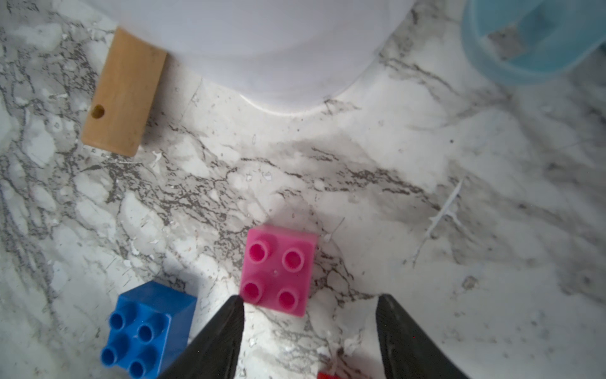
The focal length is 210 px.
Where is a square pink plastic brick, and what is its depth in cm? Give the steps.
Pixel: (281, 249)
Opposite edges: (243, 264), (311, 275)
Apparent size = √((311 − 243)² + (275 − 264)²) = 69 px
True size ≈ 3.1 cm
Depth = focal length × true size ÷ apparent size = 210 × 3.1 ÷ 69 = 9.4 cm
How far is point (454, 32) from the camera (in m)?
0.11
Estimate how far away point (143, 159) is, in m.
0.13
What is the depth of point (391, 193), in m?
0.11
